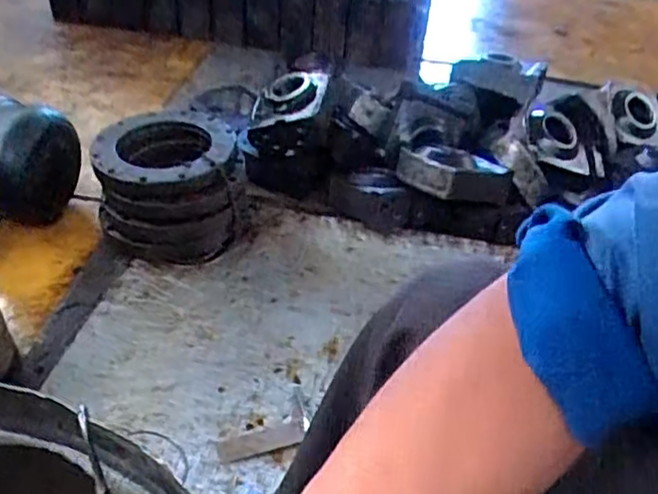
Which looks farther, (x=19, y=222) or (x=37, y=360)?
(x=19, y=222)

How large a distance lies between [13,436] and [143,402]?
0.44 metres

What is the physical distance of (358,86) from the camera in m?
1.51

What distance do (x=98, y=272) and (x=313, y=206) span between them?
0.48 m

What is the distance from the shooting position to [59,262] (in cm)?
119.9

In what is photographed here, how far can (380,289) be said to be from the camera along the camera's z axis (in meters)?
1.21

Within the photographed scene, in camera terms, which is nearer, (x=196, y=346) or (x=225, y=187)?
(x=196, y=346)

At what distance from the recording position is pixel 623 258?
27.9cm

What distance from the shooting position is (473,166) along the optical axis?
1.38 m

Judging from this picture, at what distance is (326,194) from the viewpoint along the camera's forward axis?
1.41 metres

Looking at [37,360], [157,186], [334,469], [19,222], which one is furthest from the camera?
[19,222]

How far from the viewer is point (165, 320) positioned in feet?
3.55

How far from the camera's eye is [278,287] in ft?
3.91

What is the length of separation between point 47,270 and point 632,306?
111.3cm

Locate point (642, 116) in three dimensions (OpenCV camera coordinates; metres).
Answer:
(0.959, -0.399, 1.984)

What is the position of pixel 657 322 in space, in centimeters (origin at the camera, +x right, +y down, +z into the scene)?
(13.3, 3.0, 26.3)

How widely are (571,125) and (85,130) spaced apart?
4.019 feet

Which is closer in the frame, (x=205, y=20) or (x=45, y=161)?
(x=45, y=161)

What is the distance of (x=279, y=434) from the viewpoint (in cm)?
95.3

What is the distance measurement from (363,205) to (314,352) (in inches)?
13.89

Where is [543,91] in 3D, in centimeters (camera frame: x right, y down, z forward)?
(85.1, -61.7, 257.7)

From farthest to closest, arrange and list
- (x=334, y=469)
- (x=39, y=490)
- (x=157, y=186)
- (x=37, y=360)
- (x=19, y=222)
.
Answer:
(x=19, y=222)
(x=157, y=186)
(x=37, y=360)
(x=39, y=490)
(x=334, y=469)

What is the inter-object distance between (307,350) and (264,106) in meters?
0.60
